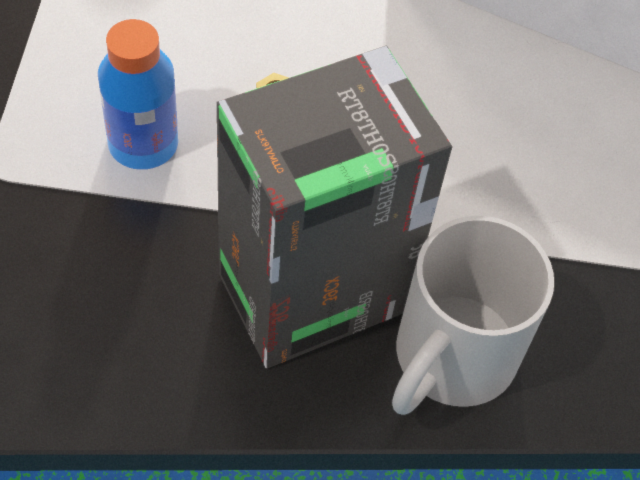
Give me the range from the camera to the spot at (x=237, y=116). I need it in m.
About 0.564 m.
What distance is the mug at (x=475, y=293) from the camera at in m?
About 0.704 m.
closer to camera: the box at (x=325, y=201) or the bottle at (x=138, y=96)?
The box.
Which one is closer up, the spot at (x=480, y=257) or the spot at (x=425, y=178)?
The spot at (x=425, y=178).
The spot at (x=198, y=210) is it farther from camera than the spot at (x=422, y=147)? Write 1 for yes and 0 for no.
1
